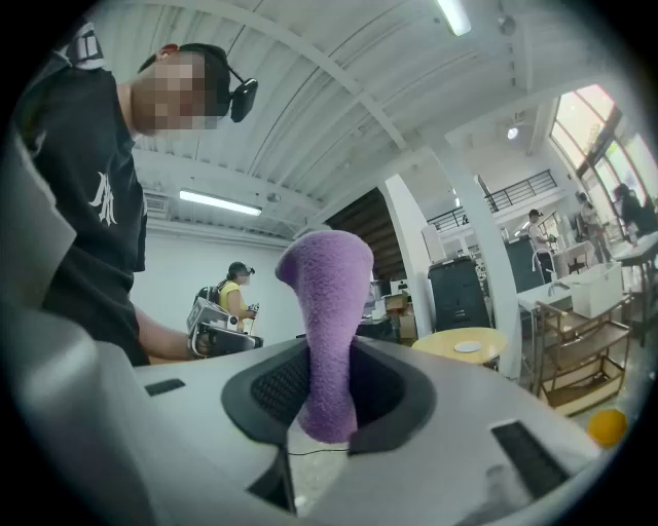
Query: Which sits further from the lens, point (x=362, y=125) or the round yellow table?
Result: Point (x=362, y=125)
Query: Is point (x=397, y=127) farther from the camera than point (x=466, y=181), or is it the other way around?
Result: Point (x=397, y=127)
